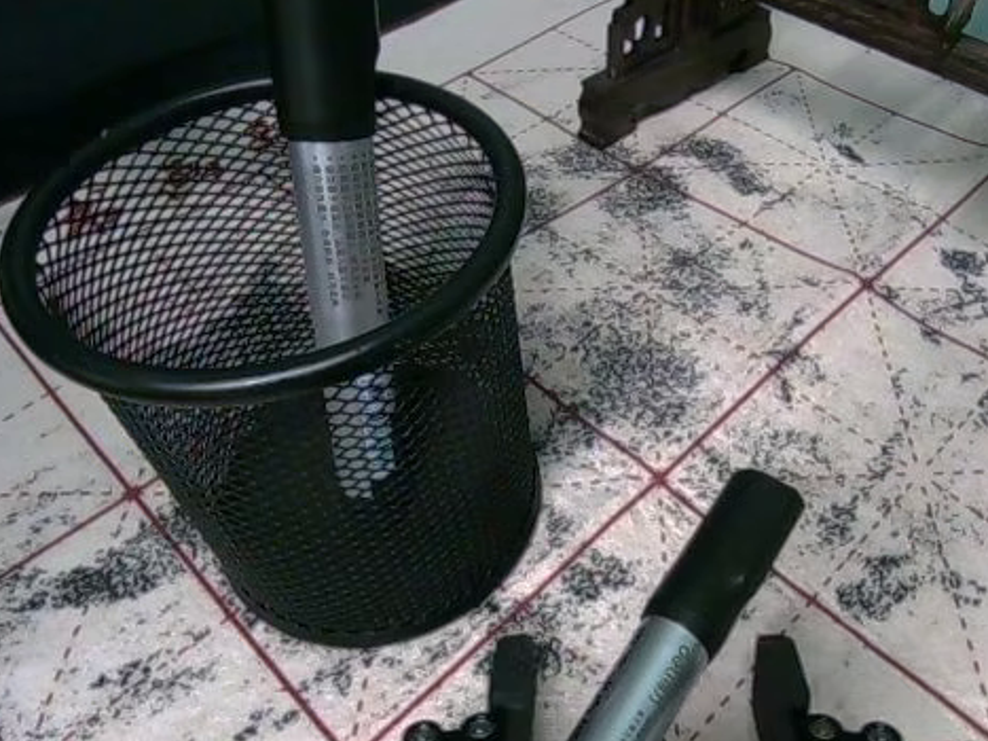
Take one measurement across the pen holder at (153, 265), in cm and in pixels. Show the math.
Actual size: about 12.0 cm
Edges: (254, 83), (281, 626)
Apparent size = sqrt((281 - 254)^2 + (626 - 83)^2) = 544 px
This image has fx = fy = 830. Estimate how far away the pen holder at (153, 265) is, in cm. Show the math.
Distance = focal length * actual size / apparent size = 830 * 12.0 / 544 = 18.3 cm
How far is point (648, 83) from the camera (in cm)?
32.2
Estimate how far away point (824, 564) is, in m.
0.209
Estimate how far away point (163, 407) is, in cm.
12.9
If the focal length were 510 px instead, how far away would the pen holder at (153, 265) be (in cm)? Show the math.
Distance = focal length * actual size / apparent size = 510 * 12.0 / 544 = 11.2 cm
